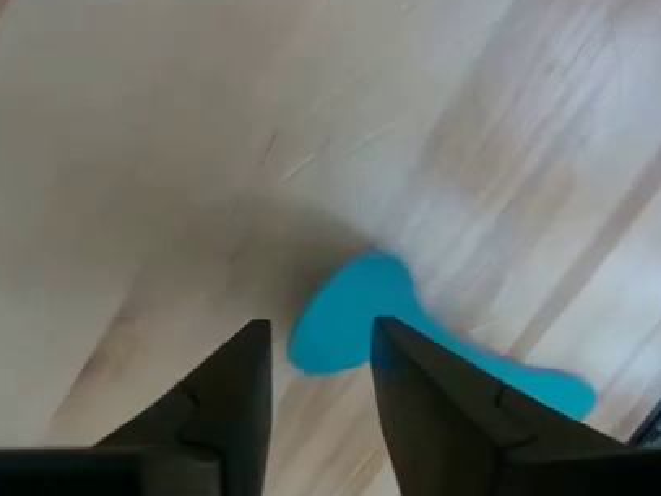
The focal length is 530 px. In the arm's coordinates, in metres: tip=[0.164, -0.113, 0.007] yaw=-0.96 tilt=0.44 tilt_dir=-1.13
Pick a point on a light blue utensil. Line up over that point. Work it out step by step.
Light blue utensil: at (369, 291)
Going straight down, the gripper lands at: (278, 289)
Gap right in the image ≈ 0.026 m
Gap up in the image ≈ -0.006 m
Image right, in the arm's axes = (cos(yaw), sin(yaw)) = (cos(-0.96), sin(-0.96)) = (0.574, -0.819)
Image up, in the arm's axes = (-sin(yaw), cos(yaw)) = (0.819, 0.574)
Move = gap right * image right + gap up * image up = 0.026 * (0.574, -0.819) + (-0.006) * (0.819, 0.574) = (0.010, -0.025) m
Target = tip + move = (0.164, -0.113) + (0.010, -0.025) = (0.174, -0.138) m
Length of the move = sqrt(0.010^2 + (-0.025)^2) = 0.027 m
Lined up to begin with (within 0.02 m)? 0.027 >= 0.02, so no
